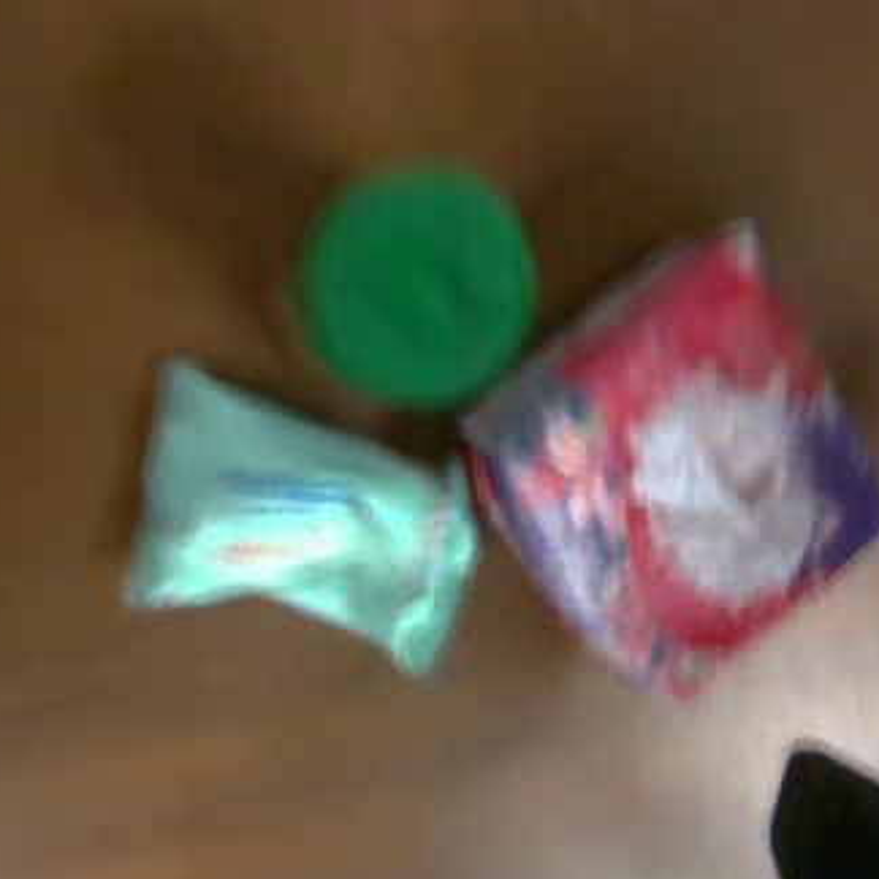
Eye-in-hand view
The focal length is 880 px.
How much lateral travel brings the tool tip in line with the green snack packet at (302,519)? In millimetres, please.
left: 16
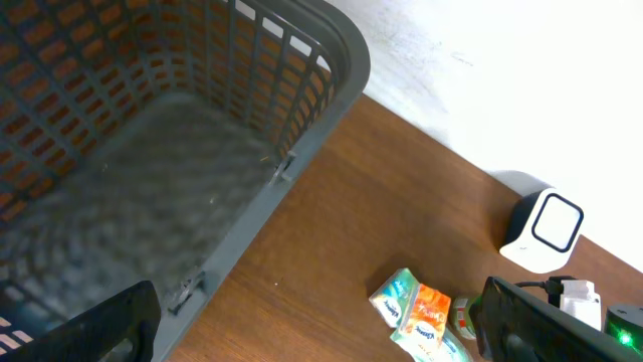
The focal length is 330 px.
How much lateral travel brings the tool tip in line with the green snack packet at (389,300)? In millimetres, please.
right: 97
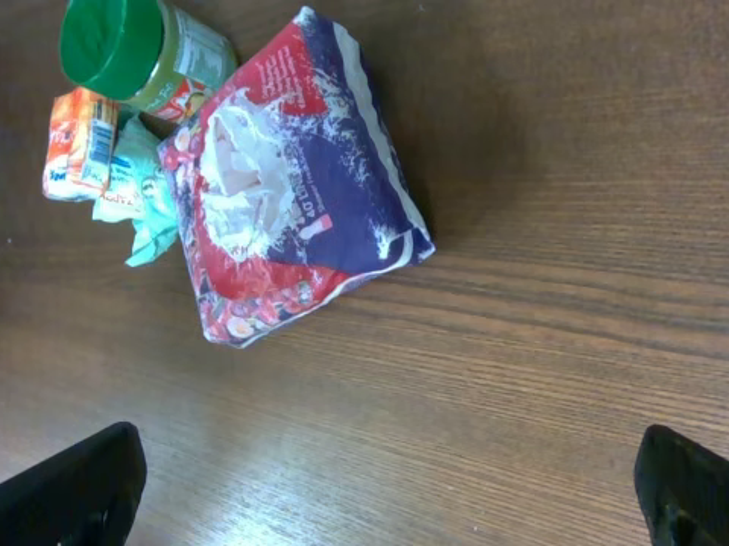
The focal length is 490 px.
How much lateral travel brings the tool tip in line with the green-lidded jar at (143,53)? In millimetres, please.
left: 135
